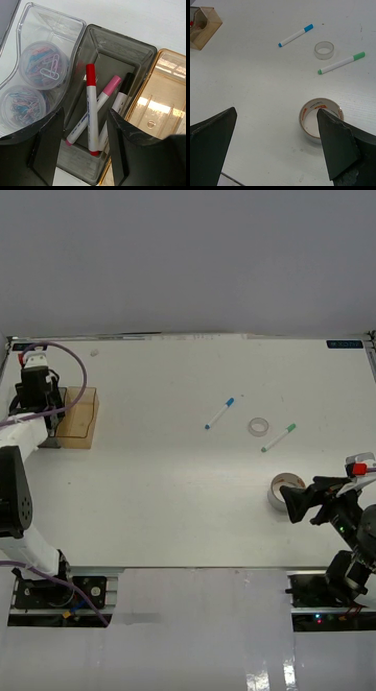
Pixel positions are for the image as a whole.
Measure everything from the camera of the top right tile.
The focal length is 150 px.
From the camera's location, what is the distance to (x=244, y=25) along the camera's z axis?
57.2cm

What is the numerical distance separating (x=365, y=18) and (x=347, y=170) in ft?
1.583

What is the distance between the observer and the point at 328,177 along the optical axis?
0.275m

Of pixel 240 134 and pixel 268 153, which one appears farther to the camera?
pixel 240 134

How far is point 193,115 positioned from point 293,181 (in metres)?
0.327

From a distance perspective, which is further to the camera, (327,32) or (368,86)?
(327,32)

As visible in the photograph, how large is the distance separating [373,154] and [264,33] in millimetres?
523

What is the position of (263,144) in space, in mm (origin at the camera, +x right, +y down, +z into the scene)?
(-45, 115, 337)

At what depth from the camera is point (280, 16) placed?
54.1 centimetres

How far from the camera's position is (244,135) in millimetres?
358

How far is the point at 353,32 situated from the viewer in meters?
0.424

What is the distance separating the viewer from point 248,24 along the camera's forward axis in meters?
0.570

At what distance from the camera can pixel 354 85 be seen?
349 mm

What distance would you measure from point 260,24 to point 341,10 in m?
0.276

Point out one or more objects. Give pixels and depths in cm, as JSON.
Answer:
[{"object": "large tape roll", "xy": [321, 101], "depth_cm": 31.6}, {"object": "blue marker", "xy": [295, 35], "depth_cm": 46.6}]

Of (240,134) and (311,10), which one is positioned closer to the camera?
(240,134)

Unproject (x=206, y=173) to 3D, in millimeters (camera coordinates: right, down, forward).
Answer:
(-47, 49, 91)

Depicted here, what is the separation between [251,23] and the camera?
0.566m
